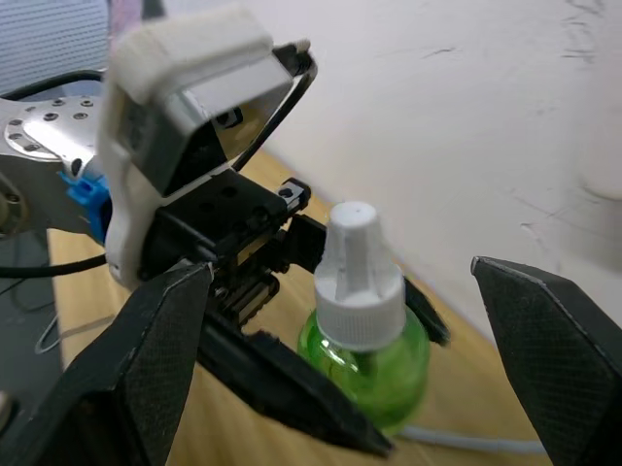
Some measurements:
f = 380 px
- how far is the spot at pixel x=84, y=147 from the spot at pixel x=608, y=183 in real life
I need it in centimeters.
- 22cm
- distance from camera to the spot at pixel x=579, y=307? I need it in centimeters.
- Roughly 7cm from the viewpoint.
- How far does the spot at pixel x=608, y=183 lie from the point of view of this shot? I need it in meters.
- Around 0.15m.
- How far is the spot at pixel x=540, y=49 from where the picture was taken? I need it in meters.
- 0.20m.
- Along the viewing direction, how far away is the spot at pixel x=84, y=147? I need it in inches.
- Around 6in.
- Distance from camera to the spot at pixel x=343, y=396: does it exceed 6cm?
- Yes.
